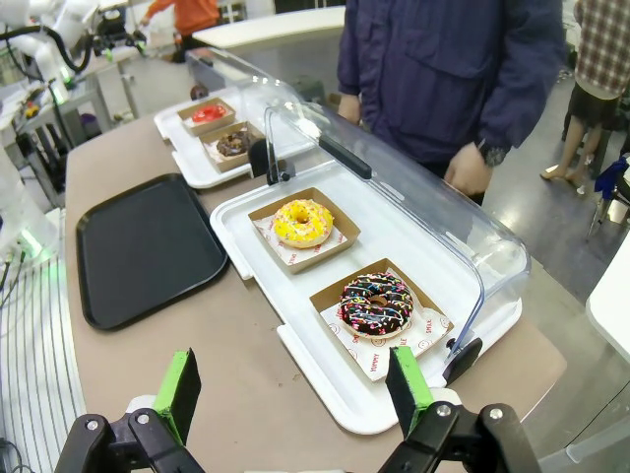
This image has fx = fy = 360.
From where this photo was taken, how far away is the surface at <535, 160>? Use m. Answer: 1.910 metres.
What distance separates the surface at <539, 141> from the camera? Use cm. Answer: Its depth is about 203.7 centimetres.
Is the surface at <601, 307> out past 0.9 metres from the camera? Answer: No.
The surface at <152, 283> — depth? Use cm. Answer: I'd estimate 54.6 centimetres.
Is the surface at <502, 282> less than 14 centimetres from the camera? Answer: No.
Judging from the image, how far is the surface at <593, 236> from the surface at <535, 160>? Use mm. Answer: The distance is about 690 millimetres.
